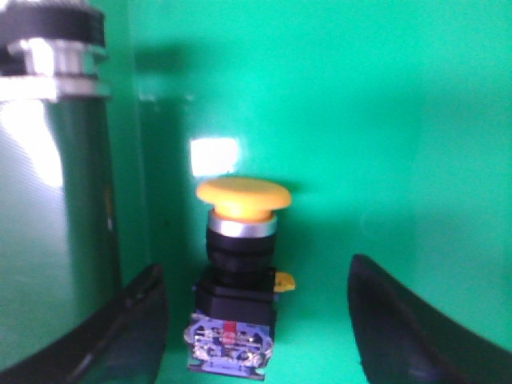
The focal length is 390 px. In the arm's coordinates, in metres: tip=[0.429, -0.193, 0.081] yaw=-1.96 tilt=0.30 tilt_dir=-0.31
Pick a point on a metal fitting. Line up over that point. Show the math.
Metal fitting: at (48, 47)
Going straight down, the gripper lands at: (264, 258)
Offset right in the image ≈ -0.058 m
Offset up in the image ≈ 0.070 m
Image right, in the arm's axes = (cos(yaw), sin(yaw)) = (cos(-1.96), sin(-1.96)) = (-0.379, -0.925)
Image up, in the arm's axes = (-sin(yaw), cos(yaw)) = (0.925, -0.379)
Move = offset right * image right + offset up * image up = -0.058 * (-0.379, -0.925) + 0.070 * (0.925, -0.379) = (0.087, 0.027) m
Goal = tip + move = (0.429, -0.193) + (0.087, 0.027) = (0.516, -0.166) m
Distance to move = sqrt(0.087^2 + 0.027^2) = 0.091 m
Lined up already (within 0.02 m)? 0.091 >= 0.02, so no
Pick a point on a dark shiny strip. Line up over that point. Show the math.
Dark shiny strip: at (88, 204)
Going straight down, the gripper lands at: (264, 258)
Offset right in the image ≈ -0.052 m
Offset up in the image ≈ 0.026 m
Image right, in the arm's axes = (cos(yaw), sin(yaw)) = (cos(-1.96), sin(-1.96)) = (-0.379, -0.925)
Image up, in the arm's axes = (-sin(yaw), cos(yaw)) = (0.925, -0.379)
Move = offset right * image right + offset up * image up = -0.052 * (-0.379, -0.925) + 0.026 * (0.925, -0.379) = (0.044, 0.038) m
Goal = tip + move = (0.429, -0.193) + (0.044, 0.038) = (0.473, -0.155) m
Distance to move = sqrt(0.044^2 + 0.038^2) = 0.058 m
Lined up already (within 0.02 m)? 0.058 >= 0.02, so no
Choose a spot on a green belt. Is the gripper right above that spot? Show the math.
Green belt: at (384, 120)
Going straight down, the gripper lands at: (264, 258)
Offset right in the image ≈ 0.053 m
Offset up in the image ≈ 0.054 m
Image right, in the arm's axes = (cos(yaw), sin(yaw)) = (cos(-1.96), sin(-1.96)) = (-0.379, -0.925)
Image up, in the arm's axes = (-sin(yaw), cos(yaw)) = (0.925, -0.379)
Move = offset right * image right + offset up * image up = 0.053 * (-0.379, -0.925) + 0.054 * (0.925, -0.379) = (0.030, -0.069) m
Goal = tip + move = (0.429, -0.193) + (0.030, -0.069) = (0.459, -0.262) m
Distance to move = sqrt(0.030^2 + (-0.069)^2) = 0.075 m
Lined up (within 0.02 m)? 0.075 >= 0.02, so no
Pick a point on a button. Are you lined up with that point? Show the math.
Button: at (241, 241)
Going straight down, the gripper lands at: (264, 258)
Offset right in the image ≈ -0.008 m
Offset up in the image ≈ 0.007 m
Image right, in the arm's axes = (cos(yaw), sin(yaw)) = (cos(-1.96), sin(-1.96)) = (-0.379, -0.925)
Image up, in the arm's axes = (-sin(yaw), cos(yaw)) = (0.925, -0.379)
Move = offset right * image right + offset up * image up = -0.008 * (-0.379, -0.925) + 0.007 * (0.925, -0.379) = (0.010, 0.005) m
Goal = tip + move = (0.429, -0.193) + (0.010, 0.005) = (0.439, -0.188) m
Distance to move = sqrt(0.010^2 + 0.005^2) = 0.011 m
Lined up (within 0.02 m)? 0.011 < 0.02, so yes
